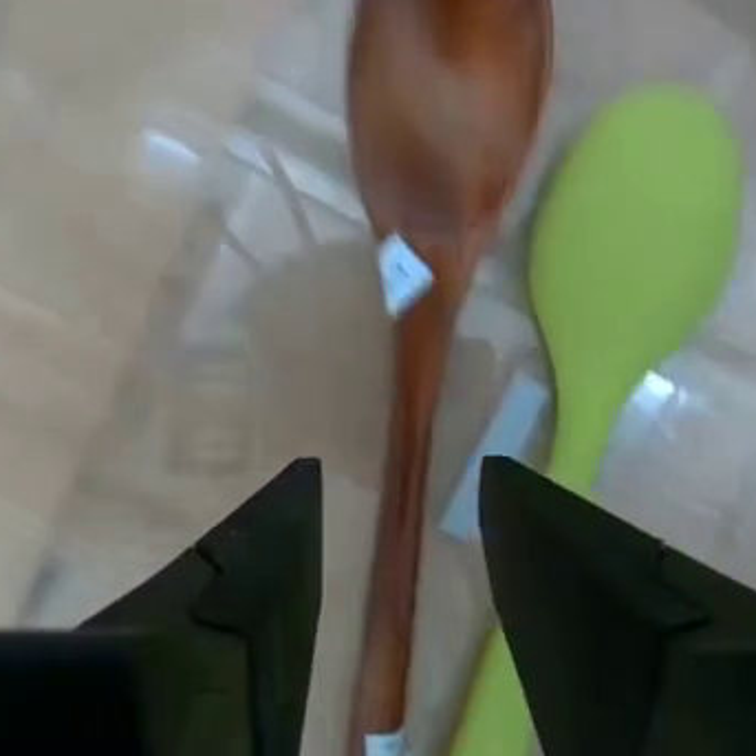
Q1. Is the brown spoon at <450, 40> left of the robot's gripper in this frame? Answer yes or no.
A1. no

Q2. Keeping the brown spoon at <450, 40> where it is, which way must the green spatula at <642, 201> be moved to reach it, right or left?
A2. left

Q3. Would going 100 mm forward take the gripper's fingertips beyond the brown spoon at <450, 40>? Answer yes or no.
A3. yes

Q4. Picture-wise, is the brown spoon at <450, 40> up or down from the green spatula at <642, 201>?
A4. up

